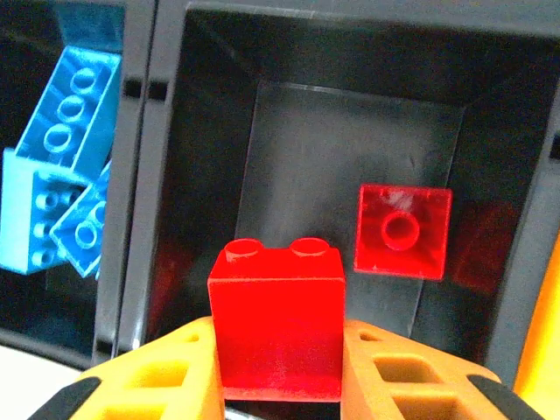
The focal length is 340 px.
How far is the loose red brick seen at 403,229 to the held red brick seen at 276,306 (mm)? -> Roughly 73 mm in a straight line.
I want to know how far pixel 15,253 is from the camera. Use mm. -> I'd estimate 182 mm.
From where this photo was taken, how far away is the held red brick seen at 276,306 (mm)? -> I'd say 79 mm.
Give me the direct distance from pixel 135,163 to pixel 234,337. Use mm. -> 65 mm
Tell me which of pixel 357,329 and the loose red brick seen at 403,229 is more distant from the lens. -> Farther: the loose red brick seen at 403,229
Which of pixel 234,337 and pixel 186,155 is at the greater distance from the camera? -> My answer is pixel 186,155.
